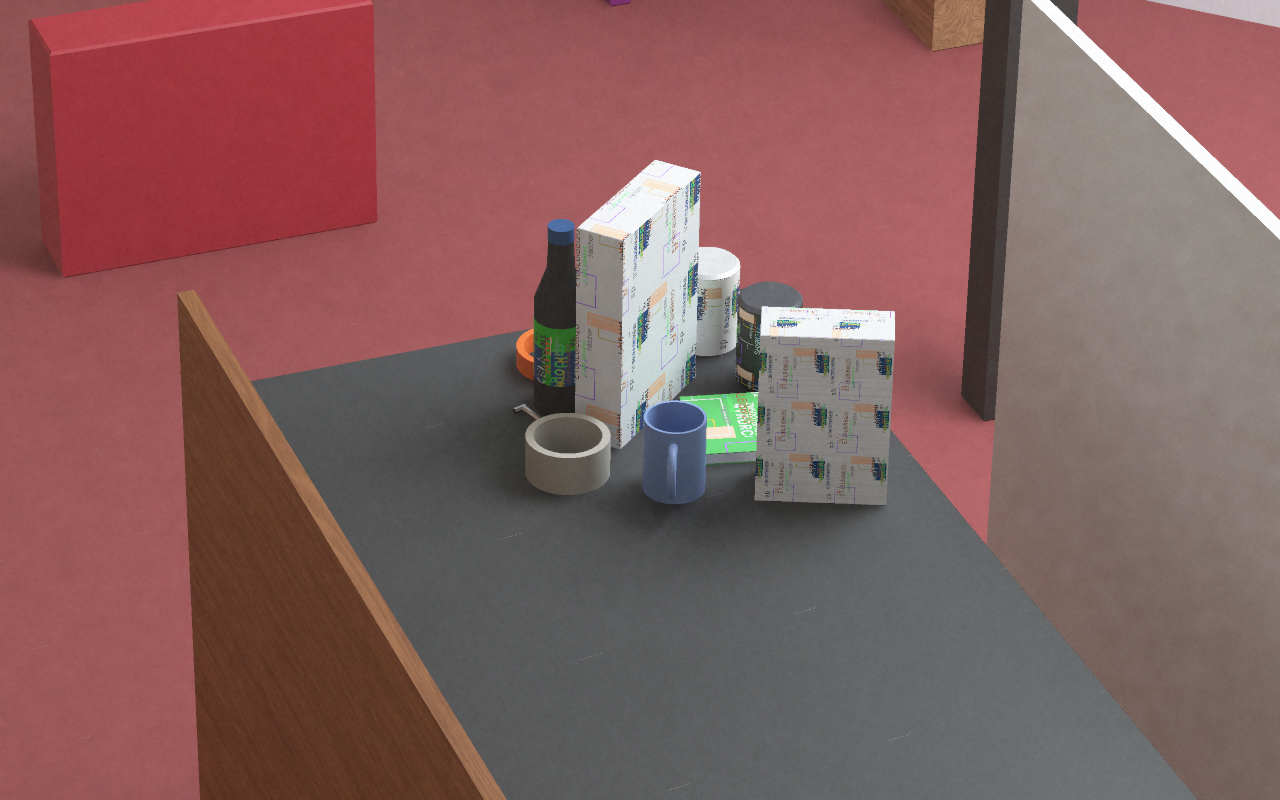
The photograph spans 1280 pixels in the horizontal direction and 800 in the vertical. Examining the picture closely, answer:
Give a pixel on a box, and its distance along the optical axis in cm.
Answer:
(637, 299), 490.2 cm

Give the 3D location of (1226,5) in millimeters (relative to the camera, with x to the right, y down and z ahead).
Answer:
(1003, -675, 7619)

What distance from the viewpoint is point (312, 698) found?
4.756 m

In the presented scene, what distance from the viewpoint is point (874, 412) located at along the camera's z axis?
4.817 m

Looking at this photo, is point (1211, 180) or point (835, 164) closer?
point (1211, 180)

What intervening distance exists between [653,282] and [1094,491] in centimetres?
68.6

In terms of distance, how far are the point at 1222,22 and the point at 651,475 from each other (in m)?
3.002

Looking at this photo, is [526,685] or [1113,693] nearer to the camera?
[526,685]

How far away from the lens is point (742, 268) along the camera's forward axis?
6.868 m

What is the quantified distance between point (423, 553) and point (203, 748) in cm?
64.1

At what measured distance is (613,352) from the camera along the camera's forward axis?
490.7 centimetres

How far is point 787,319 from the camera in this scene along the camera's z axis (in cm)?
480.2

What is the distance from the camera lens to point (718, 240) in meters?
6.941

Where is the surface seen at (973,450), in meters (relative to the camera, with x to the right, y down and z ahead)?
(0.481, 0.073, 6.429)

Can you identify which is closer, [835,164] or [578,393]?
[578,393]

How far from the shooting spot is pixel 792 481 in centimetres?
486.9

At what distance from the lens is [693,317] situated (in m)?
5.053

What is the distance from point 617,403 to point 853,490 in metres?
0.283
